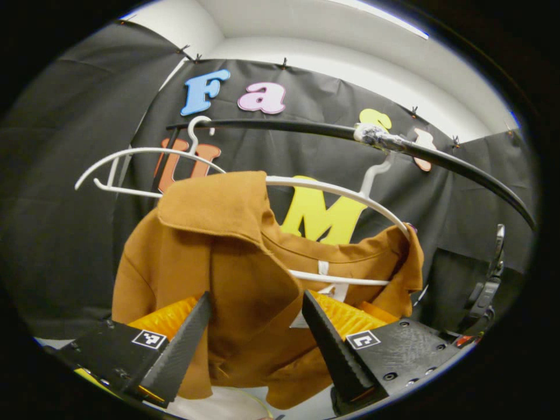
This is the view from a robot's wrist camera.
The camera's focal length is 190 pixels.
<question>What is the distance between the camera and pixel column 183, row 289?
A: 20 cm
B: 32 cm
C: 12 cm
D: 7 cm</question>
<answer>C</answer>
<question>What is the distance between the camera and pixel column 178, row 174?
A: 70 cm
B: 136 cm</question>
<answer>A</answer>
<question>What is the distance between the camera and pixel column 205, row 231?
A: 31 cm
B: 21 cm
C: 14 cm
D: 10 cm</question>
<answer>D</answer>
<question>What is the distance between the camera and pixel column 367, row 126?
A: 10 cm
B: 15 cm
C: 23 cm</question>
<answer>B</answer>
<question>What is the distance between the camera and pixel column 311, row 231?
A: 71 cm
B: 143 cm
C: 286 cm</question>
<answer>A</answer>
